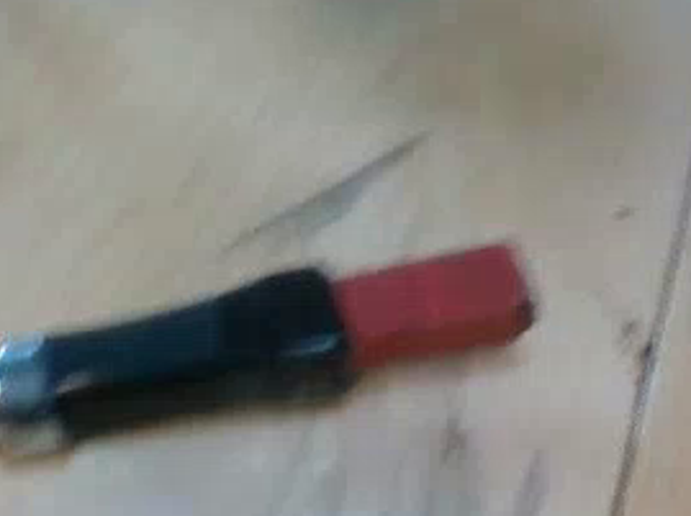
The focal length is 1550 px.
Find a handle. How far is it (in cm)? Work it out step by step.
Location: (271, 340)
Endpoints: (49, 385), (342, 327)
Size in pixels = √((342 − 49)² + (385 − 327)²) = 299 px
Actual size ≈ 6.9 cm
Distance = focal length × actual size / size in pixels = 1550 × 6.9 / 299 = 35.8 cm
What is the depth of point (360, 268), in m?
0.416
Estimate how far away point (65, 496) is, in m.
0.372
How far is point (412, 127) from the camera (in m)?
0.446
